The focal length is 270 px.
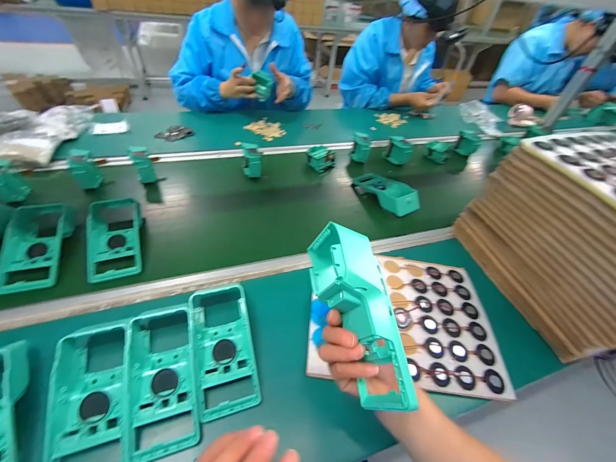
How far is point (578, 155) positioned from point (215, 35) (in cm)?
104.6

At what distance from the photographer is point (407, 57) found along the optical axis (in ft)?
3.831

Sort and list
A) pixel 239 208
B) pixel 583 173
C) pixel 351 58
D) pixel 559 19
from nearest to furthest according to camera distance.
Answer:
1. pixel 583 173
2. pixel 239 208
3. pixel 351 58
4. pixel 559 19

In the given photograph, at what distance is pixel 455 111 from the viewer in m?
1.164

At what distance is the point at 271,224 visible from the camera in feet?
2.334

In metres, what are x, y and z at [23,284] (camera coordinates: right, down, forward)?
(-0.486, 0.092, 0.455)

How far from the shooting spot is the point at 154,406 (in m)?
0.347

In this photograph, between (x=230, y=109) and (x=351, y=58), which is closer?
(x=230, y=109)

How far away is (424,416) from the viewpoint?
0.999 feet

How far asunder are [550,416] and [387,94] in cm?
218.9

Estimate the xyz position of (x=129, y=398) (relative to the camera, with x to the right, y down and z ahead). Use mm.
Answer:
(-227, 212, 338)

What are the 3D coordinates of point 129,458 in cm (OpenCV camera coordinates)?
(-21.0, 26.8, 31.3)

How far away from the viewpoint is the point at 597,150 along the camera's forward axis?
449 mm

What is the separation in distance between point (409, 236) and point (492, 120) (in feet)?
3.041

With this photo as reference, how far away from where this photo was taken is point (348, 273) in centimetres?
26.8

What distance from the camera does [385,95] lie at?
1181mm

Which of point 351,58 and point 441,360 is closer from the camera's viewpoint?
point 441,360

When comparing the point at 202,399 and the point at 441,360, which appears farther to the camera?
the point at 441,360

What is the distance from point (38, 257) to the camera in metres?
0.483

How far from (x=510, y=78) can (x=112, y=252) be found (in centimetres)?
181.4

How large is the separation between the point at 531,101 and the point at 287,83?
1.247m

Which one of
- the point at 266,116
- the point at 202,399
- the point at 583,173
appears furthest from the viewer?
the point at 266,116

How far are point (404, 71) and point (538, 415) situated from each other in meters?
2.262
